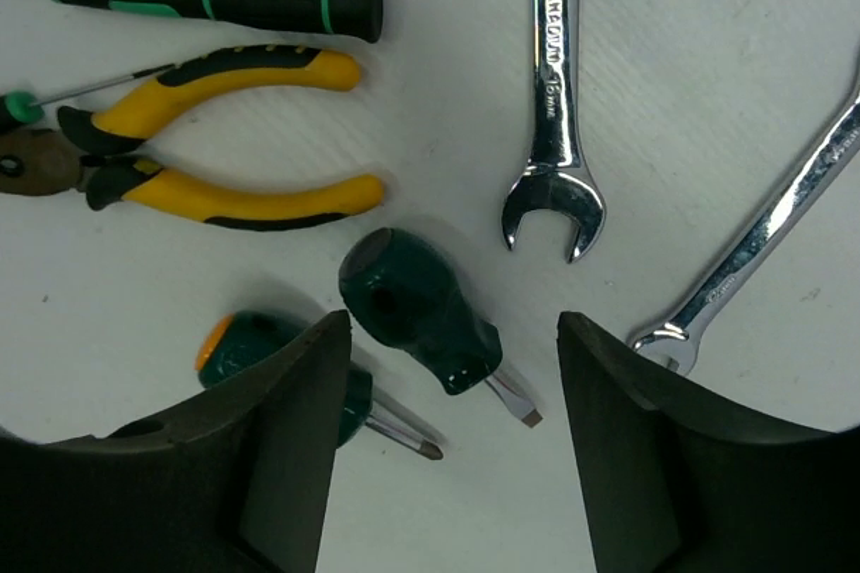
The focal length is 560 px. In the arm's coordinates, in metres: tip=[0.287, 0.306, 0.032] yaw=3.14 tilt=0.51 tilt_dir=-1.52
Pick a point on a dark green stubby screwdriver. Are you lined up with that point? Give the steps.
Dark green stubby screwdriver: at (400, 290)
Spot straight below the gripper: (454, 281)
Gap right in the picture ≈ -0.016 m
Gap up in the picture ≈ 0.002 m
Picture right, in the arm's axes = (cos(yaw), sin(yaw)) = (cos(3.14), sin(3.14)) = (-1.000, 0.002)
Picture up, in the arm's axes = (-sin(yaw), cos(yaw)) = (-0.002, -1.000)
Move = gap right * picture right + gap up * picture up = -0.016 * (-1.000, 0.002) + 0.002 * (-0.002, -1.000) = (0.016, -0.002) m
Goal = tip + move = (0.287, 0.306) + (0.016, -0.002) = (0.303, 0.304) m
Length of the move = sqrt(0.016^2 + (-0.002)^2) = 0.016 m
Lined up (within 0.02 m)? 0.016 < 0.02, so yes
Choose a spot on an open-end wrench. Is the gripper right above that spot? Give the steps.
Open-end wrench: at (557, 184)
Spot straight below the gripper: (454, 281)
Gap right in the picture ≈ 0.033 m
Gap up in the picture ≈ 0.028 m
Picture right, in the arm's axes = (cos(yaw), sin(yaw)) = (cos(3.14), sin(3.14)) = (-1.000, 0.002)
Picture up, in the arm's axes = (-sin(yaw), cos(yaw)) = (-0.002, -1.000)
Move = gap right * picture right + gap up * picture up = 0.033 * (-1.000, 0.002) + 0.028 * (-0.002, -1.000) = (-0.033, -0.028) m
Goal = tip + move = (0.287, 0.306) + (-0.033, -0.028) = (0.254, 0.278) m
Length of the move = sqrt((-0.033)^2 + (-0.028)^2) = 0.043 m
Lined up (within 0.02 m)? 0.043 >= 0.02, so no
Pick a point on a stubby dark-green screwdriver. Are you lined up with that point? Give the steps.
Stubby dark-green screwdriver: at (243, 339)
Spot straight below the gripper: (454, 281)
Gap right in the picture ≈ -0.069 m
Gap up in the picture ≈ -0.018 m
Picture right, in the arm's axes = (cos(yaw), sin(yaw)) = (cos(3.14), sin(3.14)) = (-1.000, 0.002)
Picture up, in the arm's axes = (-sin(yaw), cos(yaw)) = (-0.002, -1.000)
Move = gap right * picture right + gap up * picture up = -0.069 * (-1.000, 0.002) + (-0.018) * (-0.002, -1.000) = (0.069, 0.018) m
Goal = tip + move = (0.287, 0.306) + (0.069, 0.018) = (0.356, 0.324) m
Length of the move = sqrt(0.069^2 + 0.018^2) = 0.071 m
Lined up (within 0.02 m)? 0.071 >= 0.02, so no
